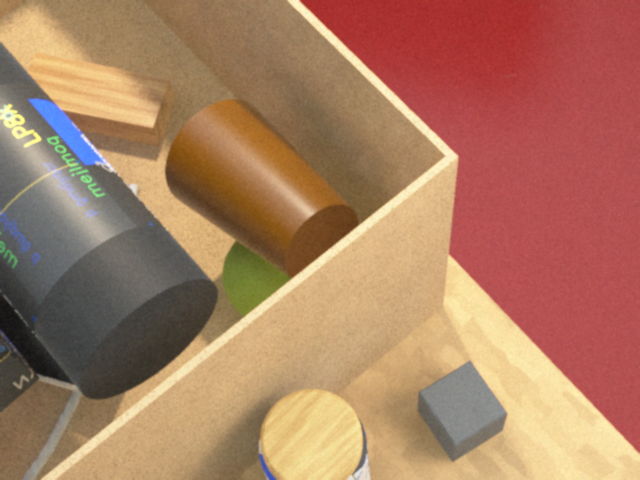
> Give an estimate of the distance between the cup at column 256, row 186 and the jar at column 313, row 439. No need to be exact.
~6 inches
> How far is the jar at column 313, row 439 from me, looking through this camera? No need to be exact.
~28 inches
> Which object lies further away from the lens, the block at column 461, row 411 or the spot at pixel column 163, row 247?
the block at column 461, row 411
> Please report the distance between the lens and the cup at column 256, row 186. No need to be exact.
~30 inches
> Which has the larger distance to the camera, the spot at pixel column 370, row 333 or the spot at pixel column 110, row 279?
the spot at pixel column 370, row 333
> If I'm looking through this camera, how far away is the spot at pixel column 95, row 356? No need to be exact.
~25 inches
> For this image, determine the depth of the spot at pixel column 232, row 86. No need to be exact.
~36 inches
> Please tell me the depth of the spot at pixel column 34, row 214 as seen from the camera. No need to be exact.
~25 inches
